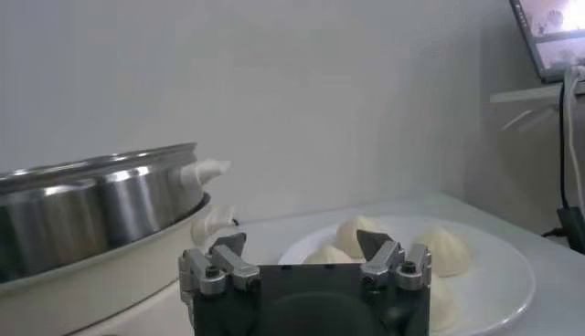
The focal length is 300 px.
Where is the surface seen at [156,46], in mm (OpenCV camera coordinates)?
(-312, -288, 675)

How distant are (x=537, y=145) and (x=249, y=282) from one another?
0.901 meters

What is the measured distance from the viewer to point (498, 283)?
1.134ft

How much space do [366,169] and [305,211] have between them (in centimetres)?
18.3

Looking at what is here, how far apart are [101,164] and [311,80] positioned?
54.0cm

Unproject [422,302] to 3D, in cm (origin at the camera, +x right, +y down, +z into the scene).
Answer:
(5.9, 5.9, 13.8)

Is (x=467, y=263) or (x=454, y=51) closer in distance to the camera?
(x=467, y=263)

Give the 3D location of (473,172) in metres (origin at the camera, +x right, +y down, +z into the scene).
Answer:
(0.457, -0.003, 0.763)

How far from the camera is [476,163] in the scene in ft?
2.492

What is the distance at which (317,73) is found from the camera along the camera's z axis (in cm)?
70.4

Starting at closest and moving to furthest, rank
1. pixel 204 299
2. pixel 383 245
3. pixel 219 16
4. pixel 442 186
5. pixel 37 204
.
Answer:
pixel 204 299 → pixel 383 245 → pixel 37 204 → pixel 219 16 → pixel 442 186

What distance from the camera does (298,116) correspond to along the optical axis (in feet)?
2.351

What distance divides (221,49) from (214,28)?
0.157 ft

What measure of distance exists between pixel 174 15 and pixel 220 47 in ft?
0.399

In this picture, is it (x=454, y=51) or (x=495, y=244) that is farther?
(x=454, y=51)

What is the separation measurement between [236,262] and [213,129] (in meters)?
0.595

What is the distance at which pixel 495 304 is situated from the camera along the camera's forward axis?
1.017 feet

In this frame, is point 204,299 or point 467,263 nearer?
point 204,299

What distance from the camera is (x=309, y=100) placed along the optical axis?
71.2 cm

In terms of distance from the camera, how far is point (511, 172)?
0.770m

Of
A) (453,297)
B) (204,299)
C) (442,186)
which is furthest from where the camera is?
(442,186)

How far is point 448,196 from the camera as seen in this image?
2.324 feet

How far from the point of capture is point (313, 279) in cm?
15.1
